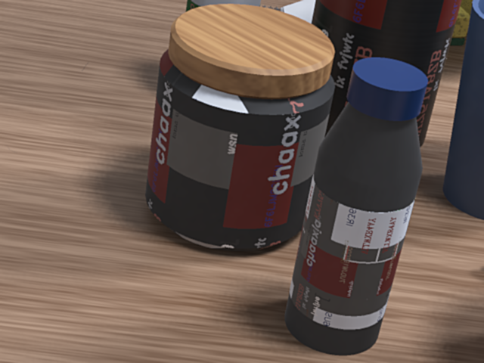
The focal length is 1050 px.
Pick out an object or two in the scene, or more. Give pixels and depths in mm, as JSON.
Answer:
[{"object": "bottle", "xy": [358, 211], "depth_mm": 422}]

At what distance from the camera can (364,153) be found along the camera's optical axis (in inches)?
16.29

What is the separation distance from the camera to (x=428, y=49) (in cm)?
58.0

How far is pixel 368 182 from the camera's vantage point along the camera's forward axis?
41.5 centimetres

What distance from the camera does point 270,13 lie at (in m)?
0.53

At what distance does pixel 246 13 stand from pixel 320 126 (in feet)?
0.23

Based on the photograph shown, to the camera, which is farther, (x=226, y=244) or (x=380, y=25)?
(x=380, y=25)

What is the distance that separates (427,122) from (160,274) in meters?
0.21

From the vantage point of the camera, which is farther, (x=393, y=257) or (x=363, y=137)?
(x=393, y=257)

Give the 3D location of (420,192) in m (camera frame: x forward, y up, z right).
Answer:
(0.594, -0.006, 0.101)

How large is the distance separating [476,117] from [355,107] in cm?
15.9

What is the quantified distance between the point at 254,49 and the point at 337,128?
7.9 centimetres

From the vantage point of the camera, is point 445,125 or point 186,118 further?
point 445,125

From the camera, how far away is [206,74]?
0.47 metres

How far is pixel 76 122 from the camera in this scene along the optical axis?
0.61 meters

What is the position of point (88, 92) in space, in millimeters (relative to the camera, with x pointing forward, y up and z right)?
(641, 54, -94)

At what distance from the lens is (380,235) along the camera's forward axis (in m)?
0.43

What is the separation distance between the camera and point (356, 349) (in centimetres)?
46.1
